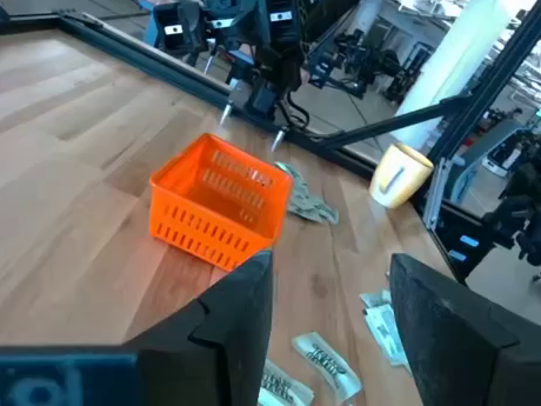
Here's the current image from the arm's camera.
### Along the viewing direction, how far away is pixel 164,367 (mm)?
42mm

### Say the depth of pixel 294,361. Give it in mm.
294mm

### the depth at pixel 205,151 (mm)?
434mm

